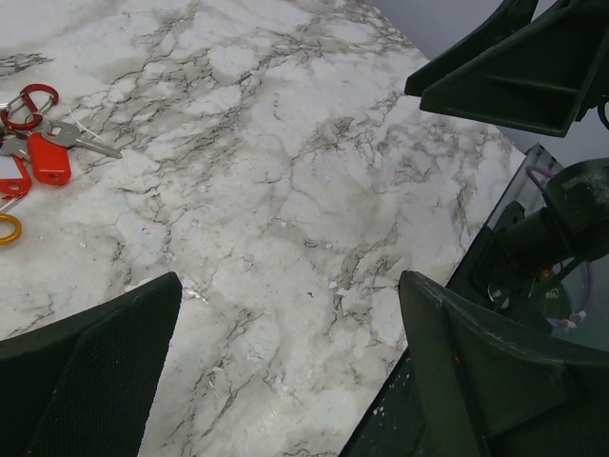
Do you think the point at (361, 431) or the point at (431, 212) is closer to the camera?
The point at (361, 431), by the look of it.

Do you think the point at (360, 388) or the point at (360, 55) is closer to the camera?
The point at (360, 388), by the look of it.

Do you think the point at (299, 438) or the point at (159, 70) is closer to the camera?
The point at (299, 438), by the look of it.

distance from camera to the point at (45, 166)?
Close to 25.1 cm.

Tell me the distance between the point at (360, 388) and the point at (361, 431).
My estimate is 2.9 cm.

